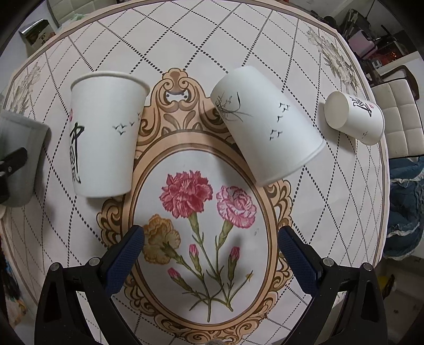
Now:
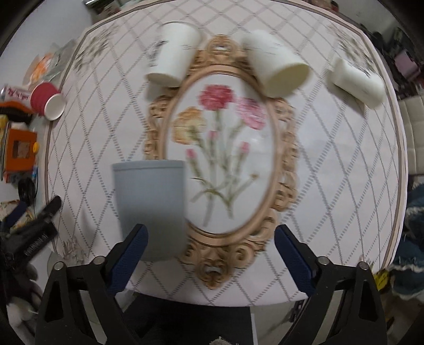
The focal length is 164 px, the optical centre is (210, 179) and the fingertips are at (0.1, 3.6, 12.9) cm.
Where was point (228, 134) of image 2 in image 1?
[214, 244]
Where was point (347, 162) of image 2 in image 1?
[339, 215]
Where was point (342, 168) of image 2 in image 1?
[335, 224]
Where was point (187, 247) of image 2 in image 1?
[196, 335]
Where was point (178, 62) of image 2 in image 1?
[118, 167]
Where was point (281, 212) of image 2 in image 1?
[279, 290]
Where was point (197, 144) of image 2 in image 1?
[176, 261]
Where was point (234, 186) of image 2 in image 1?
[229, 290]
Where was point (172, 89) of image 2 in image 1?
[119, 196]
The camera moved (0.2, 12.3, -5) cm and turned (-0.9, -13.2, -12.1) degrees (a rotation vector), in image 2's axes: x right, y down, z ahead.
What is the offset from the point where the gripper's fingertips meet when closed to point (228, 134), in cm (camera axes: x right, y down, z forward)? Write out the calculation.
Match in image 1: (214, 244)
Lens distortion: small
Corrected for the turn = (214, 244) rotated by (0.9, 13.2, 12.1) degrees = (238, 246)
Disparity in y = 246 − 134 = 112 px
Pixels from centre = 246 − 179 = 67 px
Depth = (focal length × move down − pixels from centre × move ahead) ÷ disparity = (164 × 12.3 − 67 × (-5)) ÷ 112 = (2017.2 − (-335)) ÷ 112 = 2352.2 ÷ 112 = 21.0 cm
Right of the camera ≈ 2.3 cm
Down from the camera ≈ -6.1 cm
From the fingertips = (right, down, depth) − fingertips = (2.3, -6.1, 21.0) − (0.1, 3.6, 12.9) = (2.2, -9.7, 8.1) cm
Would closing now pinch that exact spot? no
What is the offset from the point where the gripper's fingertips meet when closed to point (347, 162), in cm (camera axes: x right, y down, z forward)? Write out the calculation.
Match in image 1: (339, 215)
Lens distortion: too large to triangulate
Depth by eye ≈ 18.8 cm
Right of the camera ≈ 21.3 cm
Down from the camera ≈ -2.8 cm
From the fingertips = (right, down, depth) − fingertips = (21.3, -2.8, 18.8) − (0.1, 3.6, 12.9) = (21.2, -6.4, 5.9) cm
Would closing now pinch that exact spot? no
